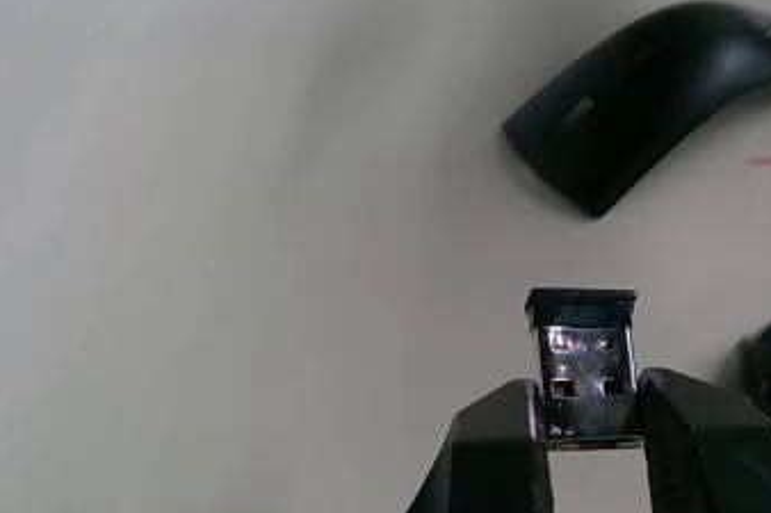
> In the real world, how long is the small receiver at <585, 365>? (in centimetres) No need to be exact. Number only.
2
